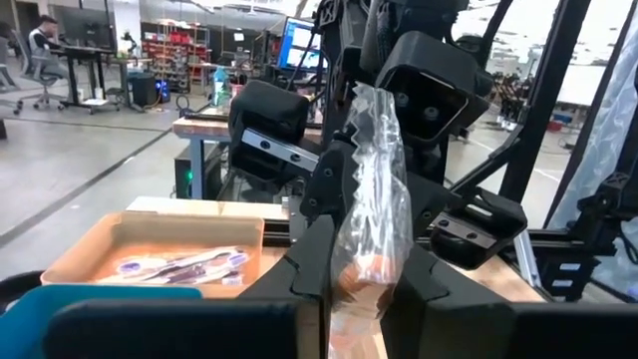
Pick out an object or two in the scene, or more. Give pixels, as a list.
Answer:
- orange handle [371, 274]

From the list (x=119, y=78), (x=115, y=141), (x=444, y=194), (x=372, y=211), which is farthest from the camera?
(x=119, y=78)

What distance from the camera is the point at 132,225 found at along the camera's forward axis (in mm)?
548

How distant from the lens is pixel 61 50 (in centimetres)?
459.5

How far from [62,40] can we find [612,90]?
6217 mm

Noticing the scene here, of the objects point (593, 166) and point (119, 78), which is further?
point (119, 78)

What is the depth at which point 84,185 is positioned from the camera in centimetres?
275.0

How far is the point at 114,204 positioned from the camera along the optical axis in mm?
2515

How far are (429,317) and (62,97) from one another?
6403mm

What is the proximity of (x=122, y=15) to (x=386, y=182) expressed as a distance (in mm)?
6120

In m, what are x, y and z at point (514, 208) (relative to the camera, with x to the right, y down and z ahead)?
(0.116, 0.016, 0.192)

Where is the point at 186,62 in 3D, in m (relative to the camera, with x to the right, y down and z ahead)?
(-2.153, -1.930, 5.160)

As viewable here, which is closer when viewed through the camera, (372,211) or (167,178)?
(372,211)

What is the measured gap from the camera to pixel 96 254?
47.9cm

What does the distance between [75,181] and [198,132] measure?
204.0cm

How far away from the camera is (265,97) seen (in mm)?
187

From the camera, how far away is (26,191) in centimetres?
255.0

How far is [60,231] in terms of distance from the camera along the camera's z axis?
2100 millimetres
